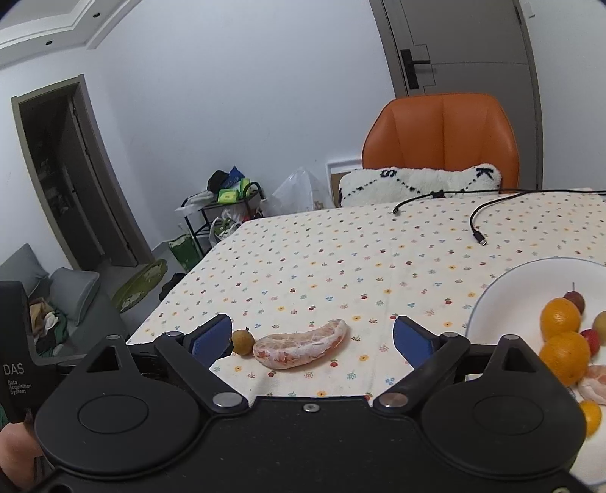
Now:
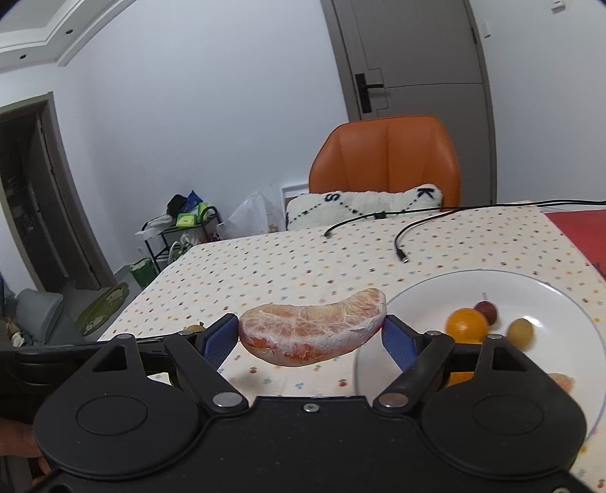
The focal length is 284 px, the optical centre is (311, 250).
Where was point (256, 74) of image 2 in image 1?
[298, 48]
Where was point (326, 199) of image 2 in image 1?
[381, 175]
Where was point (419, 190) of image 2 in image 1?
[478, 170]
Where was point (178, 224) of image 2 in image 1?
[220, 200]
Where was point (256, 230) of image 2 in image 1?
[301, 206]
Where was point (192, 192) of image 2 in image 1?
[234, 167]
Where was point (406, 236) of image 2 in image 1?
[479, 216]
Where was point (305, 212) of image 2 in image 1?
[360, 188]
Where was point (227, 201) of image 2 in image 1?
[270, 177]
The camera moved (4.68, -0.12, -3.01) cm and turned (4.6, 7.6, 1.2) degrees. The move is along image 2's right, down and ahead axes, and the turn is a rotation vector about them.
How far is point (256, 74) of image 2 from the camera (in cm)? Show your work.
In image 1: (298, 48)
Lens distortion: too large to triangulate
Depth ≈ 142.9 cm
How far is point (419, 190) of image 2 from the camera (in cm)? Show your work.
In image 1: (478, 170)
Lens distortion: too large to triangulate
Depth ≈ 68.6 cm
